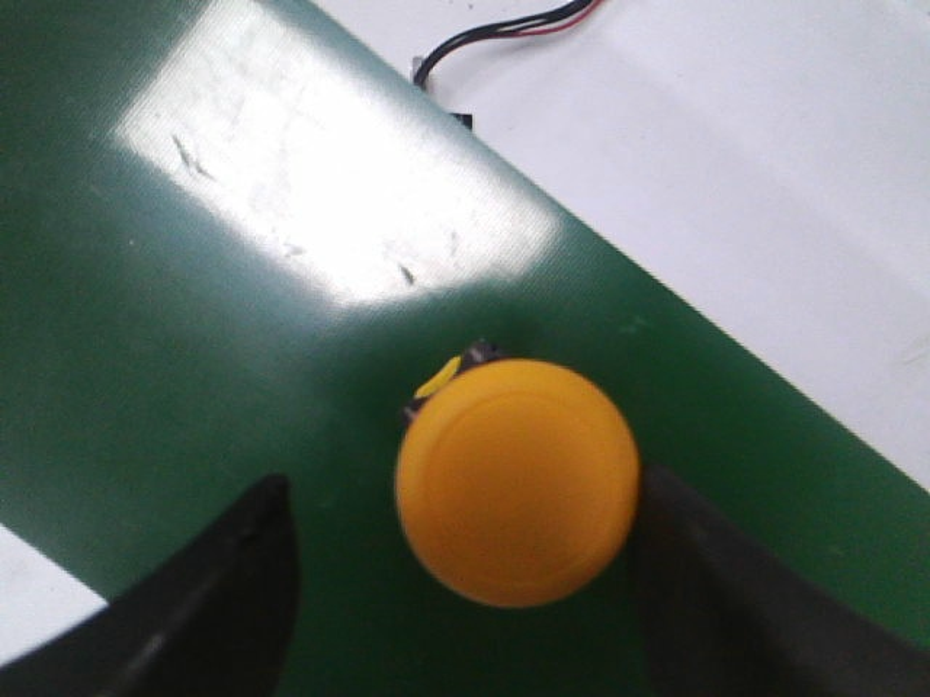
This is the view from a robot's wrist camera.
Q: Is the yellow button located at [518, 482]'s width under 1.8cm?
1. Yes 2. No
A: 2
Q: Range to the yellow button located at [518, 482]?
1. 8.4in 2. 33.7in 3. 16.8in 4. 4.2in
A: 4
